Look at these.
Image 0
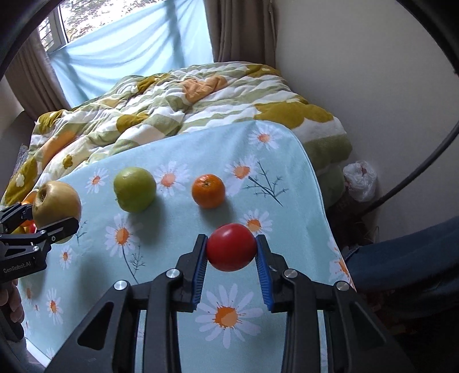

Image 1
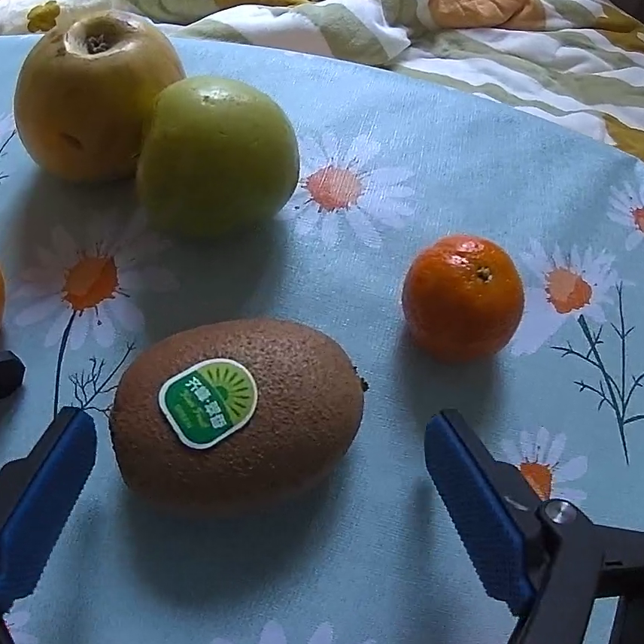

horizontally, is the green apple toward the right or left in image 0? left
